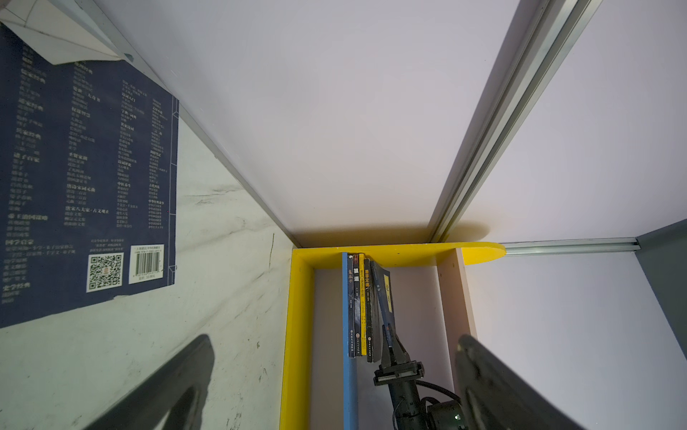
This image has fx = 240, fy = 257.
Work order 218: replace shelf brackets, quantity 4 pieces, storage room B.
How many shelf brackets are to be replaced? The work order calls for 4 pieces.
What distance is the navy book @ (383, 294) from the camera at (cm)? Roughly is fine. 59
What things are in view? Books, a yellow-edged shelf, a marble-look surface, a gripper
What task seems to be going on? Shelving or retrieving books
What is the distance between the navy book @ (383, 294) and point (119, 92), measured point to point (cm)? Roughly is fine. 57
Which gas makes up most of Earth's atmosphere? Nitrogen
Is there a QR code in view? Yes, there is a QR code on the dark blue cover.
